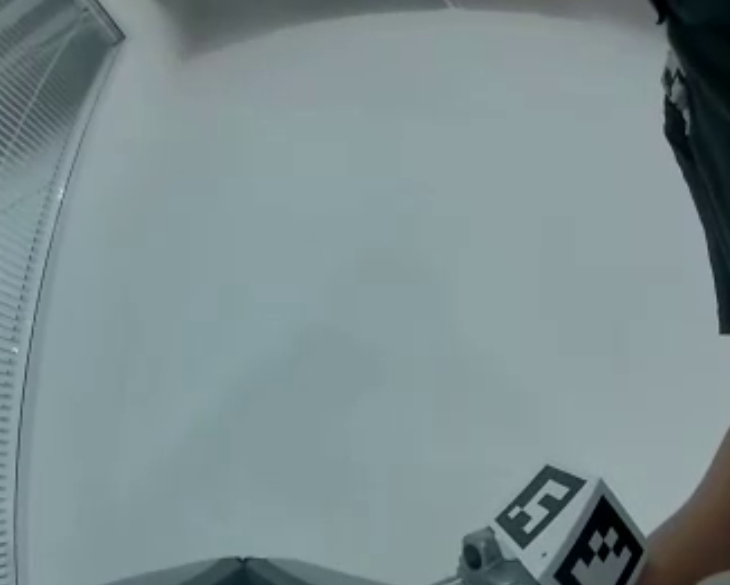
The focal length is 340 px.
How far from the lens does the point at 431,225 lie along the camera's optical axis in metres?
0.64

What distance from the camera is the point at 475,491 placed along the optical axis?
42.6 centimetres

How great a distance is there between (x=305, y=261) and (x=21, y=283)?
558 mm

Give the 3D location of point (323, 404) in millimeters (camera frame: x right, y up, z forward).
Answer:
(-57, -165, 486)

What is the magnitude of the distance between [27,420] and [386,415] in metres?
0.66

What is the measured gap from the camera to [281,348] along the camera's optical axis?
1.729ft

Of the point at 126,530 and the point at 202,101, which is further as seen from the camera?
the point at 202,101

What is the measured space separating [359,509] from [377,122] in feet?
2.48

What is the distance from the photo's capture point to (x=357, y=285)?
579 millimetres

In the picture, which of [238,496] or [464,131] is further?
[464,131]

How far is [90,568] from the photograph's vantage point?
32.5cm

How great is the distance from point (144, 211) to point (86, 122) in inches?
12.90

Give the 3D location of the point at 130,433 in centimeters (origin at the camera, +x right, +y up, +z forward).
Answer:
(-39.9, -23.2, 45.2)

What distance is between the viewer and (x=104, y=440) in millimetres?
441

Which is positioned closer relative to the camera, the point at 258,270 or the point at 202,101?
the point at 258,270

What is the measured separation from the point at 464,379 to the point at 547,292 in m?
0.22

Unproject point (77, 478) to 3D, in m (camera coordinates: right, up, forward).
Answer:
(-0.518, -0.323, 0.402)

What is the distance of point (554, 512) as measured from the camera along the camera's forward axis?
0.17 metres

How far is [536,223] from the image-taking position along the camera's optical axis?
654mm

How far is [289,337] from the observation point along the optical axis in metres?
0.54

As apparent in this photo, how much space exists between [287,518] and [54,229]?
29.57 inches
